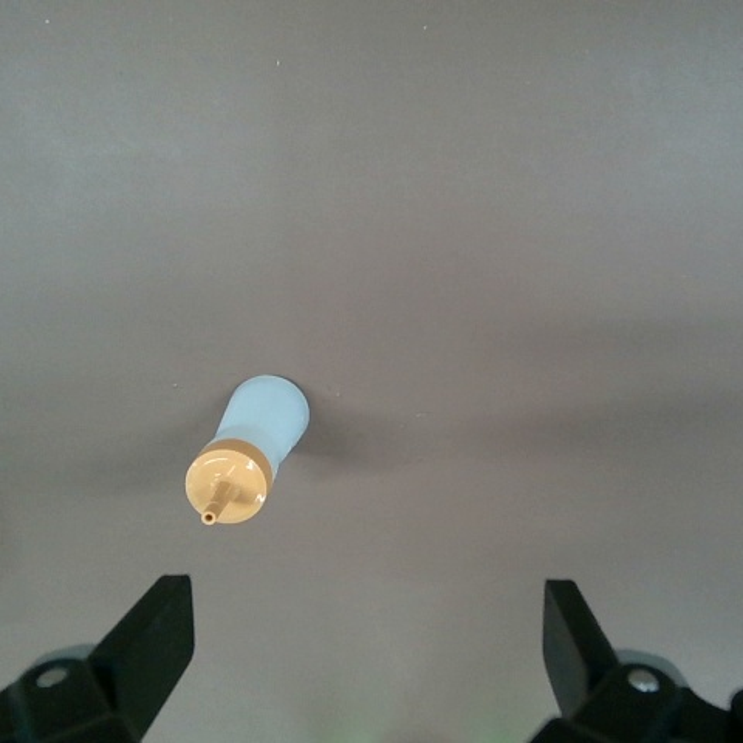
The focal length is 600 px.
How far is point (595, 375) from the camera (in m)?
0.54
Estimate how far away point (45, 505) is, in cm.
55.4
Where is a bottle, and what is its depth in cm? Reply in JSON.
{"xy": [231, 475], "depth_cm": 38.0}
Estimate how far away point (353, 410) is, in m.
0.54
